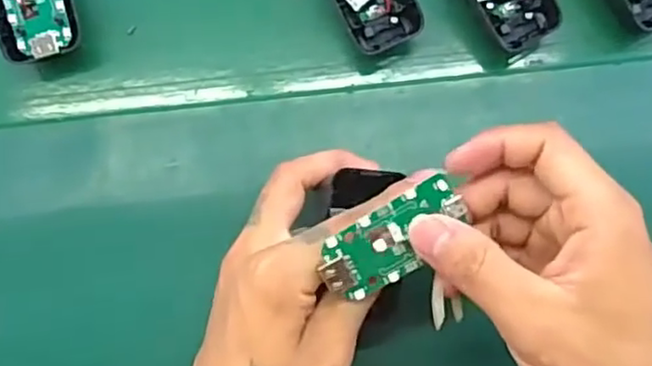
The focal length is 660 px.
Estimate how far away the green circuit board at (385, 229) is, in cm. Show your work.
Edges: (323, 283), (460, 198)
Actual span ~ 6.7 cm
Span in pixels = sqrt((460 - 323)**2 + (283 - 198)**2) = 161 px
Depth = focal length * actual span / span in pixels = 660 * 6.7 / 161 = 27.5 cm
